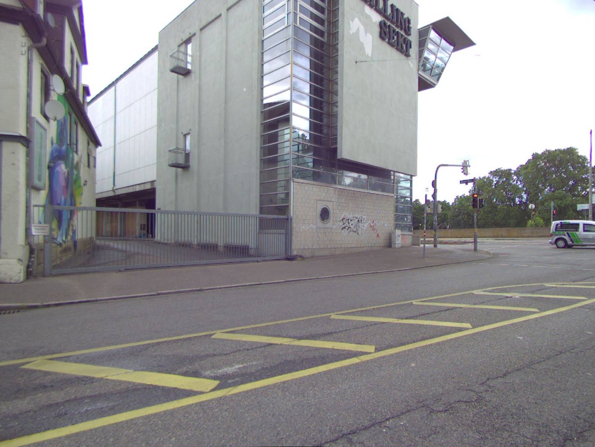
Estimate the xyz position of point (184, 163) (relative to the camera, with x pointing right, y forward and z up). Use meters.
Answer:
(-6.65, 21.37, 3.35)

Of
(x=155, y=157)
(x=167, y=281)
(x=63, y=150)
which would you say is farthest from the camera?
(x=63, y=150)

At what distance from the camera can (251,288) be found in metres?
8.84

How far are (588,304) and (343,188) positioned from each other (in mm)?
14920

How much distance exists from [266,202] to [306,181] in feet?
9.77

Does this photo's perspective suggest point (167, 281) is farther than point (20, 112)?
No

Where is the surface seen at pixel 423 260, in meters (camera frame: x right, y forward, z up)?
(5.51, 16.08, -1.55)

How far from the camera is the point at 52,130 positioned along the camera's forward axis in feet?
69.0

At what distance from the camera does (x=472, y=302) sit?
7120 mm

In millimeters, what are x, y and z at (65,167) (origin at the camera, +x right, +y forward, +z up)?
(-25264, 39527, 5829)

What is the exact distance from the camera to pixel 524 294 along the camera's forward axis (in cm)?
805

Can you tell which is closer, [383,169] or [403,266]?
[403,266]

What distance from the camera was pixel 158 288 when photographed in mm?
8584

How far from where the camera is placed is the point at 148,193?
79.1ft

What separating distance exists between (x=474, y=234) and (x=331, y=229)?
33.6 m

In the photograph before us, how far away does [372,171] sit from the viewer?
24009mm

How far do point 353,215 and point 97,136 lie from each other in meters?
25.9

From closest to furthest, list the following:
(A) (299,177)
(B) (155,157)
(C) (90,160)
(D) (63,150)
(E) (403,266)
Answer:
1. (E) (403,266)
2. (A) (299,177)
3. (B) (155,157)
4. (C) (90,160)
5. (D) (63,150)

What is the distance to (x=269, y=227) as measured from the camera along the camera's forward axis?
1715 cm

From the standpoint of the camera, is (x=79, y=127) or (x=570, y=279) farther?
(x=79, y=127)

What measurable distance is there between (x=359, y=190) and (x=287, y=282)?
14250mm

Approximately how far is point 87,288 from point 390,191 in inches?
834

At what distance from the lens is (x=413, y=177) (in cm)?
2649
